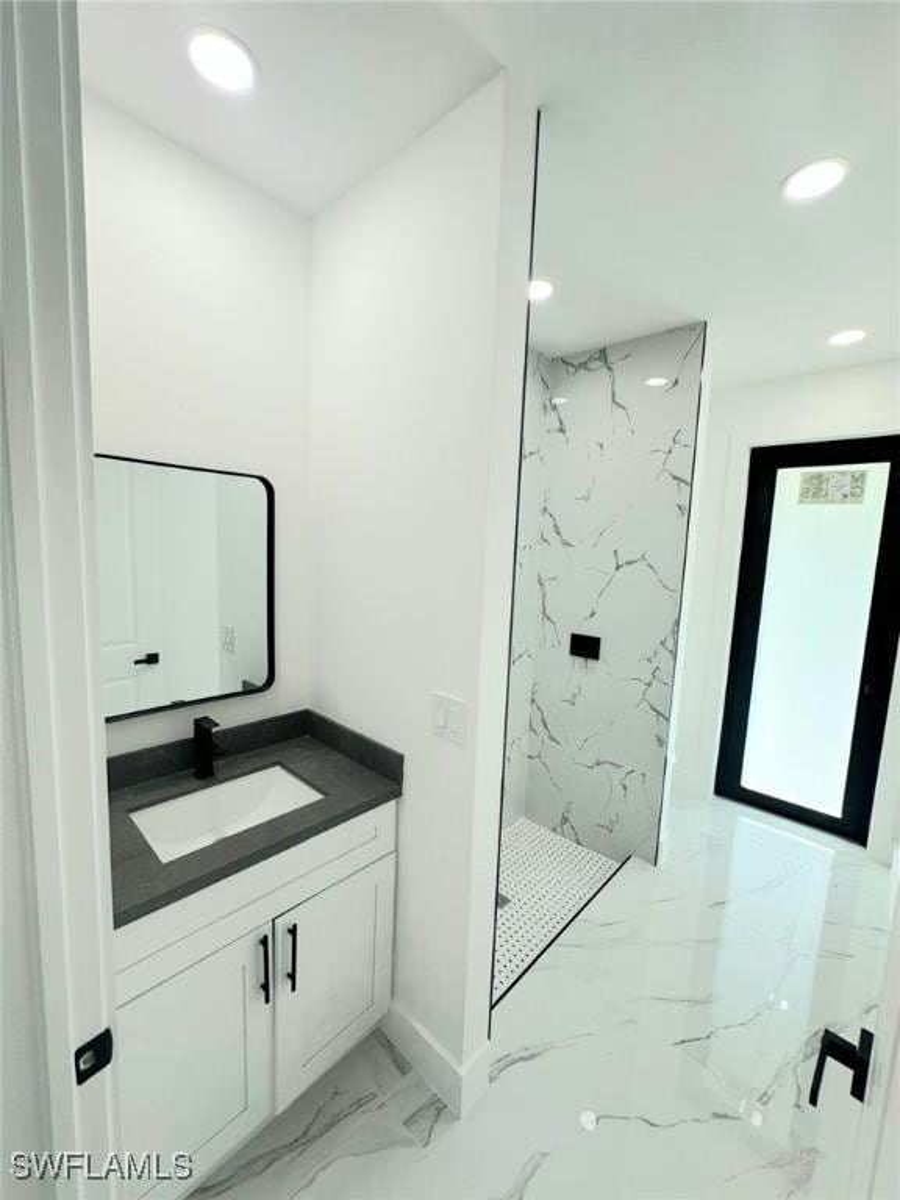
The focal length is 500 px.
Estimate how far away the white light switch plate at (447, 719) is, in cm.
138.5
